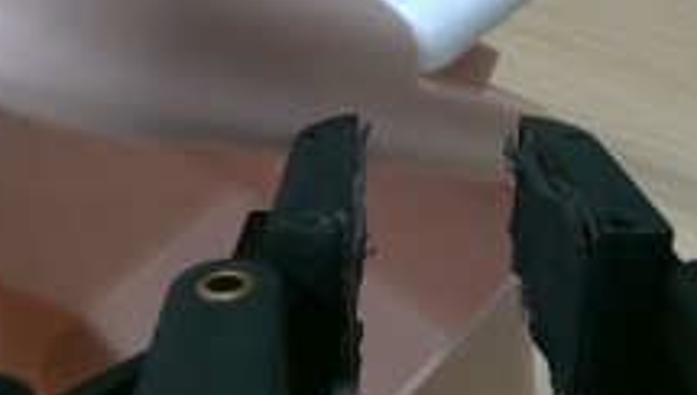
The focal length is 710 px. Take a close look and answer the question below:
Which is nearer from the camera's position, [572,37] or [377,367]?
[377,367]

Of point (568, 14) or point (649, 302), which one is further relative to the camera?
point (568, 14)

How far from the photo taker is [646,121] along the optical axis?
365mm

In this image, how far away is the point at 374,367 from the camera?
310 millimetres

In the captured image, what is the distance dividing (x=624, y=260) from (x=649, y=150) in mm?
308

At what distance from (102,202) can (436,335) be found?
0.541 ft

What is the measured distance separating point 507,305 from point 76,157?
8.18 inches

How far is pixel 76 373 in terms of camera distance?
33.9cm

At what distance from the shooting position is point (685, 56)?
0.390m

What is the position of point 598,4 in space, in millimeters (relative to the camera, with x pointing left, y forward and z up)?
(-160, 435, 123)

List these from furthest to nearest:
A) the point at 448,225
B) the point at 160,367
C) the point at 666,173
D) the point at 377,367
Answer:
the point at 666,173 → the point at 377,367 → the point at 448,225 → the point at 160,367

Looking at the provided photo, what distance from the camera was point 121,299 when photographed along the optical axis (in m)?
0.365

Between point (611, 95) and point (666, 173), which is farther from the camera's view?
point (611, 95)

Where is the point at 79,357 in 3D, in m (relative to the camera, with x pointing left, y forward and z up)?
(0.126, 0.344, -0.074)

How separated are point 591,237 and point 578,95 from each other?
338mm

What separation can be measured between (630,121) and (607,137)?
0.054 ft

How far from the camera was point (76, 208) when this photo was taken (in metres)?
0.327

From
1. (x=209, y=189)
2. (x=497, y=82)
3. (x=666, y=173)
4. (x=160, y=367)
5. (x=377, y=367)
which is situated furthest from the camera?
(x=497, y=82)

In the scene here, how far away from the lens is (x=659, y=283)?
7.4 centimetres

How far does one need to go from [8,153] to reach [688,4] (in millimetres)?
383

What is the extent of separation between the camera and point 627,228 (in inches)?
2.89

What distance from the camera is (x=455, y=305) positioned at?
299mm

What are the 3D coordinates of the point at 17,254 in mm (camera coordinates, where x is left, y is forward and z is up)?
(144, 317, -24)
